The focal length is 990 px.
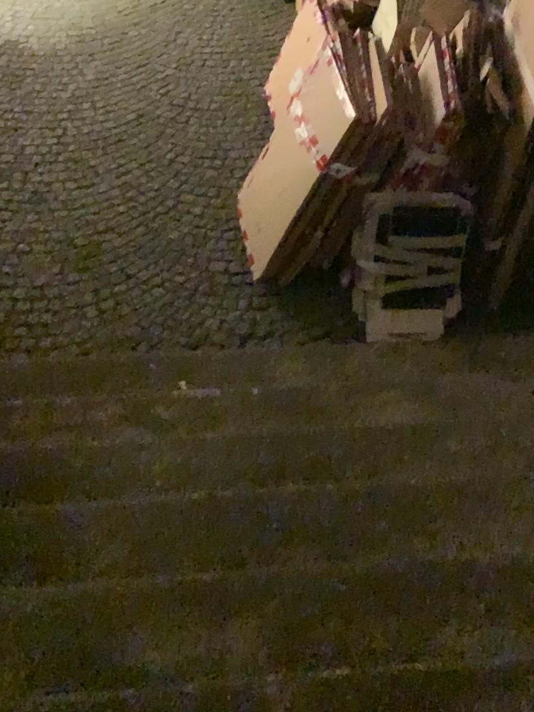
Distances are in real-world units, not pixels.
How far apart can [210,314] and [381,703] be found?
2.22 m

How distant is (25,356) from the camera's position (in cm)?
365

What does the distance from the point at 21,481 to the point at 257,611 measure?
2.88ft

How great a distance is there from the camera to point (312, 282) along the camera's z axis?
4067mm

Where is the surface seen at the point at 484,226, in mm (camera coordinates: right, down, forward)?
(838, -498, 3748)

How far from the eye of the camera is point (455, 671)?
76.0 inches

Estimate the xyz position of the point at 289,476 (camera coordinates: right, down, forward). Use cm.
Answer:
(6, 33, 275)

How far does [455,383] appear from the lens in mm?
3277

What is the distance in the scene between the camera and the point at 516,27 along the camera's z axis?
334 centimetres

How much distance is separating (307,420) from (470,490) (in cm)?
66

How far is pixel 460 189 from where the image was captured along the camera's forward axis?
371cm

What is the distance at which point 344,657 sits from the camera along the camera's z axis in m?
2.07

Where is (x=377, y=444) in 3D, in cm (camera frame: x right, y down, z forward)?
(32, 26, 290)

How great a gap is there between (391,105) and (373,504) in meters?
1.64

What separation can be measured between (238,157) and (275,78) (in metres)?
0.65

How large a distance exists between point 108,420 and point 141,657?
3.79ft

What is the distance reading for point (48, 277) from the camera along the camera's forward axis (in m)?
4.05

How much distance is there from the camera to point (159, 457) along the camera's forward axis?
2879 mm
